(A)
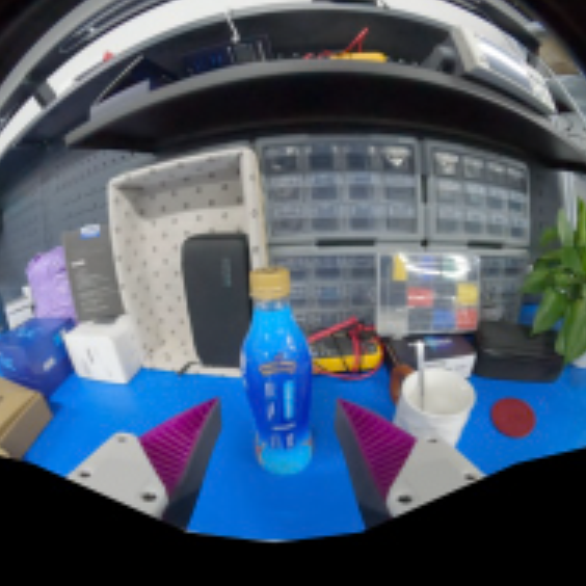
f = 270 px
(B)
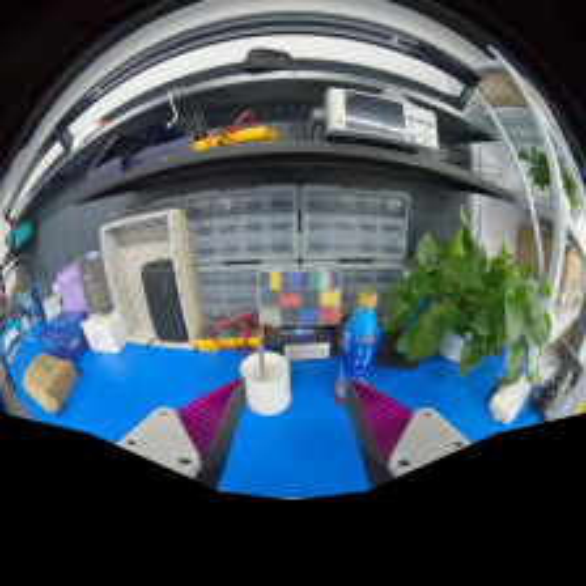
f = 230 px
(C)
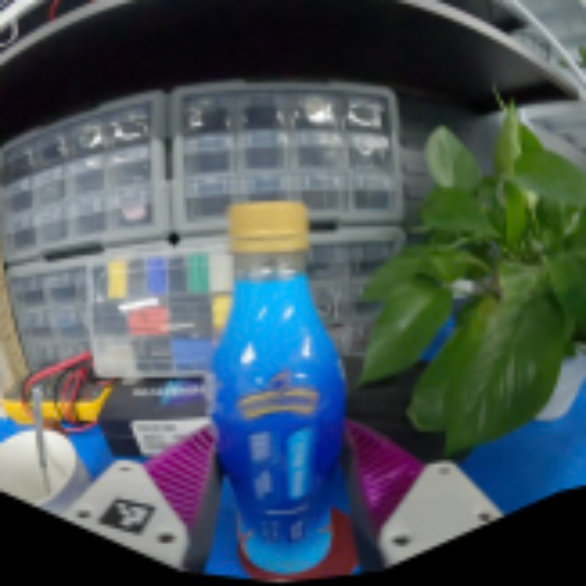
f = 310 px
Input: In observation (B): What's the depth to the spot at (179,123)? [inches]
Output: about 16.0 inches
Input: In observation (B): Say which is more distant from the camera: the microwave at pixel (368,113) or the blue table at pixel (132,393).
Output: the blue table
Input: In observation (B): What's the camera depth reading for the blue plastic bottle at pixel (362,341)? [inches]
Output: about 12.9 inches
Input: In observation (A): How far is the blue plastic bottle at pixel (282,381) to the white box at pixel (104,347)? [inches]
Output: about 14.9 inches
